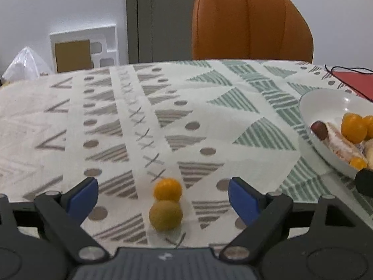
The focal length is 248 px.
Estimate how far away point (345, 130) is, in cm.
27.1
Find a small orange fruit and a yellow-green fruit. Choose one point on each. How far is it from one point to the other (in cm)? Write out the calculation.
Small orange fruit: at (167, 189), depth ~ 21.1 cm
Yellow-green fruit: at (165, 214), depth ~ 19.1 cm
Difference in the image plane ~ 1.6 cm
Depth difference = 21.1 - 19.1 = 2.0 cm
Total distance = sqrt(difference in the image plane**2 + depth difference**2) = sqrt(1.6**2 + 2.0**2) = 2.6 cm
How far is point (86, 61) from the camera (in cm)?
158.7
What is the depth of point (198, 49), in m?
0.654
